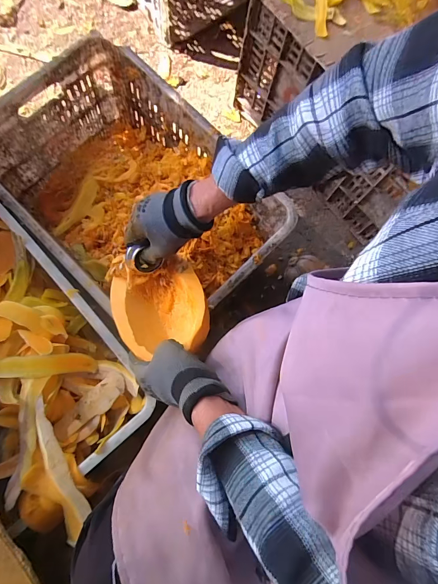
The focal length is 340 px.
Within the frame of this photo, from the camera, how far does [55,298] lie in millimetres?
525

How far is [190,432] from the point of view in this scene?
359mm

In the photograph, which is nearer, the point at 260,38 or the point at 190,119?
the point at 190,119

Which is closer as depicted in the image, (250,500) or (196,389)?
(250,500)

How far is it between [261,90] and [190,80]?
230 millimetres

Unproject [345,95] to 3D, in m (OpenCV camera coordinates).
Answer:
(0.106, -0.164, 0.313)

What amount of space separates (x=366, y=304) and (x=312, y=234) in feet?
2.383

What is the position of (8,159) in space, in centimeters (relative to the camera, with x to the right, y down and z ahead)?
(-41.3, -25.4, 65.9)

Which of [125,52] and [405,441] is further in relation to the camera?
[125,52]

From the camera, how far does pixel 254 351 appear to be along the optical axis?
1.209 ft

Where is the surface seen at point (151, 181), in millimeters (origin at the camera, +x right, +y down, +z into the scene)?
(-132, -208, 664)

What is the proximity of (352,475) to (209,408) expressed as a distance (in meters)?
0.161

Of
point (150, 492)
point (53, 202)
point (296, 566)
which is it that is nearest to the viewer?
point (296, 566)

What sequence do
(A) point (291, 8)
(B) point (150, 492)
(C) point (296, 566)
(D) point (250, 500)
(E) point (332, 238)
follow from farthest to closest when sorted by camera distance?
(E) point (332, 238) > (A) point (291, 8) > (B) point (150, 492) > (D) point (250, 500) > (C) point (296, 566)

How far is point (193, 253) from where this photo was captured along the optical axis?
606 mm

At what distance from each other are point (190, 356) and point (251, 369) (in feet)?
0.230

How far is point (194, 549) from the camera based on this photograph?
0.282 meters

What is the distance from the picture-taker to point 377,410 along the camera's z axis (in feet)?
0.579

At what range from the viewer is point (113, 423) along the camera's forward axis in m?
0.515

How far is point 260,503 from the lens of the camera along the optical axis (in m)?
0.260

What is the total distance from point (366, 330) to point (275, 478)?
16.8 cm

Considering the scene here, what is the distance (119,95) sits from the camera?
74.1cm

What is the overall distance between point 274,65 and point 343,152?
0.511 meters
